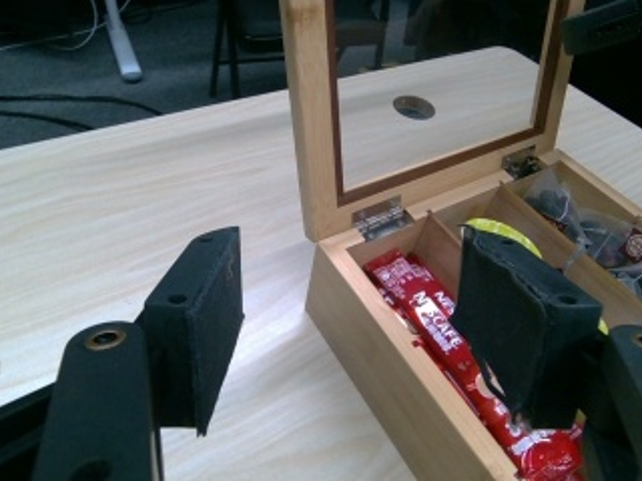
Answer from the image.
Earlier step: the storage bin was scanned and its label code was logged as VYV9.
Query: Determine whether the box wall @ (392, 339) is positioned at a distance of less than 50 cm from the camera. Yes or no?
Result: Yes
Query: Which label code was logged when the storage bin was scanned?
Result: The logged label code was VYV9.
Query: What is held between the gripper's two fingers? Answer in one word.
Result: Nothing
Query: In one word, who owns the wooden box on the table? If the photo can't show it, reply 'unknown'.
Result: Unknown
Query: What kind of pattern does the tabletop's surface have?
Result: It has a pale wood-grain pattern.
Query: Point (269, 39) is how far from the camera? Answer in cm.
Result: 108.4
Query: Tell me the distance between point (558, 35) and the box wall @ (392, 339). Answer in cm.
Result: 24.7
